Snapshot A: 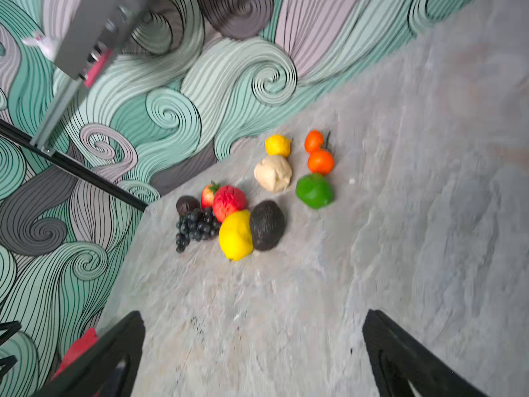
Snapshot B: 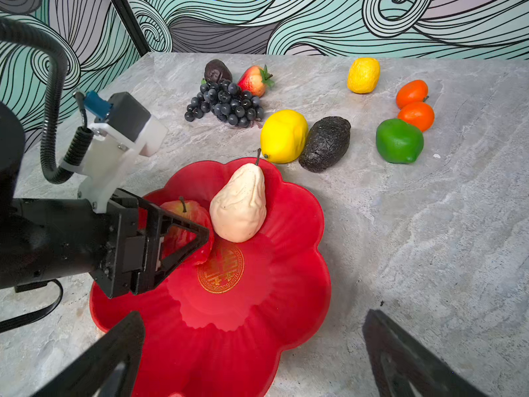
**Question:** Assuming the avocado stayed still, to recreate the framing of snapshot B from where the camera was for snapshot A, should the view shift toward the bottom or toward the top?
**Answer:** toward the bottom

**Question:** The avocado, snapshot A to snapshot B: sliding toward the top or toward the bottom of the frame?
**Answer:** toward the top

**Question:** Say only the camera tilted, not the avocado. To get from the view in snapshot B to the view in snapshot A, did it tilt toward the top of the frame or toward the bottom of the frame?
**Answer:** toward the top of the frame

